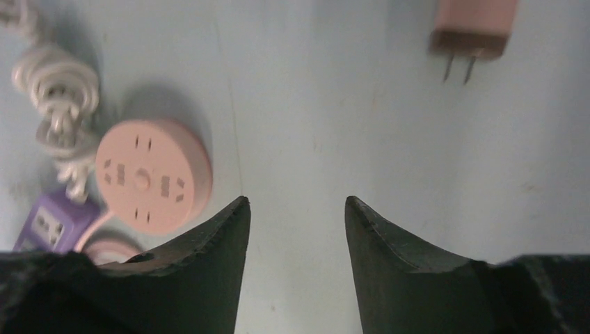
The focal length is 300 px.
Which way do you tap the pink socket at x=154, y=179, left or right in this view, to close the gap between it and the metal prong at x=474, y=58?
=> right
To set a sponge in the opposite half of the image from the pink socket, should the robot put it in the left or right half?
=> right
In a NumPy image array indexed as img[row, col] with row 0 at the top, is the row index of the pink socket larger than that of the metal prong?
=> yes
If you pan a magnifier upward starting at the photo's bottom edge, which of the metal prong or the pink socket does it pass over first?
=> the pink socket
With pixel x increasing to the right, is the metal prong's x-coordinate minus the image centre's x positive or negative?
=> positive
